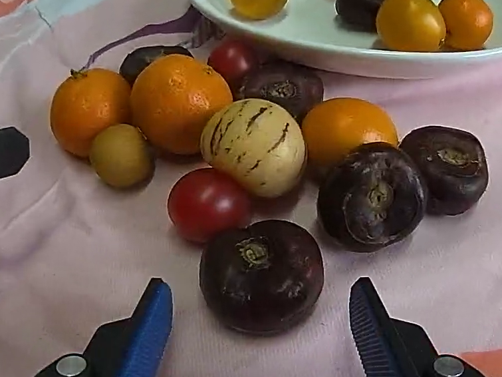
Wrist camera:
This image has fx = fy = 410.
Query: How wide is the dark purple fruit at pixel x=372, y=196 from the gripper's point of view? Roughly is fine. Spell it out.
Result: Four centimetres.
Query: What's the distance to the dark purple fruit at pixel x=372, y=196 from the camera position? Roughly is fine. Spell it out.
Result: Fourteen centimetres.
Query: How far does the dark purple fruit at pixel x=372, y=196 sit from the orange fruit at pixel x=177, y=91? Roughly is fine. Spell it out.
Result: Nine centimetres.
